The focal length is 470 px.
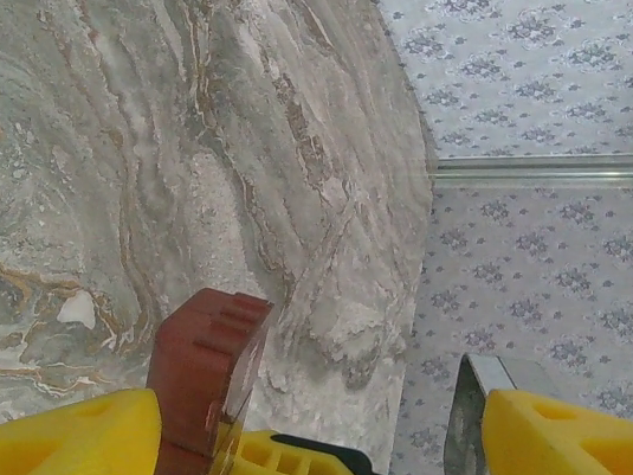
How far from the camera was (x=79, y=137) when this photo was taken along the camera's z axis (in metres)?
0.227

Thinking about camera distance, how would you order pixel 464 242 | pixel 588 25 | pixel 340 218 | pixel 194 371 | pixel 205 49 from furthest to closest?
pixel 464 242
pixel 588 25
pixel 340 218
pixel 205 49
pixel 194 371

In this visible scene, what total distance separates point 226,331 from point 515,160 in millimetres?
805

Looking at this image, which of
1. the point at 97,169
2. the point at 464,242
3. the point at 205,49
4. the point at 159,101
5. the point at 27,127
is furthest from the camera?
the point at 464,242

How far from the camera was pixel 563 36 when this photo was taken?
0.546 metres

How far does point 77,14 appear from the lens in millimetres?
223

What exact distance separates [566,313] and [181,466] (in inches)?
29.27

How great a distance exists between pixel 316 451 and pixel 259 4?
1.031 feet

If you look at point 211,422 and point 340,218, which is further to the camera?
point 340,218

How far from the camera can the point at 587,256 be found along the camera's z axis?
735mm

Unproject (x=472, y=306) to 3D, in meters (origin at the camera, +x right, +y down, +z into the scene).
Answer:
(0.262, 0.115, 0.778)

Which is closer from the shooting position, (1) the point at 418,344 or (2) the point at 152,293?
(2) the point at 152,293

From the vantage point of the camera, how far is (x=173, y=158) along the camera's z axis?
0.283 meters

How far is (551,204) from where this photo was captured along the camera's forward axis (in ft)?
2.580

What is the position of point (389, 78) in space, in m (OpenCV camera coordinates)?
(0.094, -0.204, 0.598)

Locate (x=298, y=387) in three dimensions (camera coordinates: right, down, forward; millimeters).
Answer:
(-17, 141, 433)

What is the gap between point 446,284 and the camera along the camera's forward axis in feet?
2.649

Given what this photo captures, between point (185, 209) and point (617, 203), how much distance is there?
0.726 meters

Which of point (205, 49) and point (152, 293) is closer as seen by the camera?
point (152, 293)

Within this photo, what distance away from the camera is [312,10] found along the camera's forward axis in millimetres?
417

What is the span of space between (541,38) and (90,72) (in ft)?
1.730

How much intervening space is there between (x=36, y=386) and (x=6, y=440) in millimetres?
176

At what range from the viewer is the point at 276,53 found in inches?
14.63
